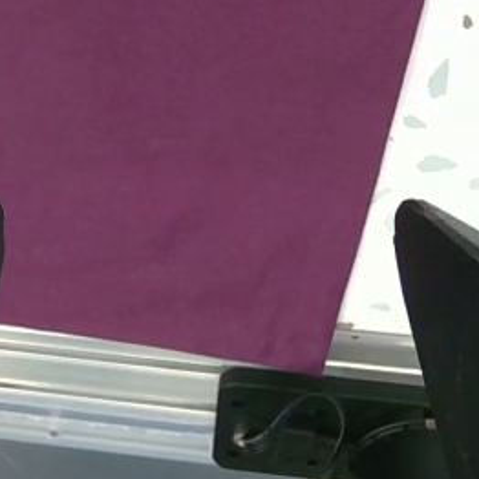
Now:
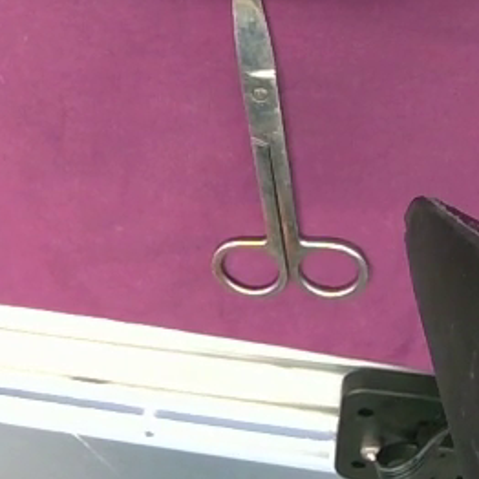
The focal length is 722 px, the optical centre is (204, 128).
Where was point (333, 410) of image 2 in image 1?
[209, 406]
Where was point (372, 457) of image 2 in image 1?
[241, 444]
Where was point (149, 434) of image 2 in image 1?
[53, 434]
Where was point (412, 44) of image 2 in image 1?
[267, 109]
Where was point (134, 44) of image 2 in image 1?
[60, 100]
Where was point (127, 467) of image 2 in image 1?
[31, 467]
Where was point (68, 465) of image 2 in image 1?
out of view
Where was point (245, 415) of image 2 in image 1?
[138, 414]
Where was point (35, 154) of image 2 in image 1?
out of view
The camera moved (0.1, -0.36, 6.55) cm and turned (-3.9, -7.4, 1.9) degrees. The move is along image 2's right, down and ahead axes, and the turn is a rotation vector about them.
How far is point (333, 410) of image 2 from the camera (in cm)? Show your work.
Match in image 1: (209, 406)
Lens distortion: small
Without the rotation = (209, 406) rotated by (3.9, 7.4, -1.9) degrees = (310, 351)
Shift in y = 351 - 410 = -59 px
Pixels from centre = 351 - 128 = 223 px
Depth = (focal length * move down - pixels from centre * move ahead) / shift = (722 * (-0.36) - 223 * 6.55) / (-59) = (-259.92 - 1460.65) / (-59) = -1720.57 / (-59) = 29.2 cm
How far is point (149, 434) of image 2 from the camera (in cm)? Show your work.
Match in image 1: (53, 434)
Lens distortion: small
Without the rotation = (53, 434) rotated by (3.9, 7.4, -1.9) degrees = (160, 376)
Shift in y = 376 - 434 = -58 px
Pixels from centre = 376 - 128 = 248 px
Depth = (focal length * move down - pixels from centre * move ahead) / shift = (722 * (-0.36) - 248 * 6.55) / (-58) = (-259.92 - 1624.4) / (-58) = -1884.32 / (-58) = 32.5 cm
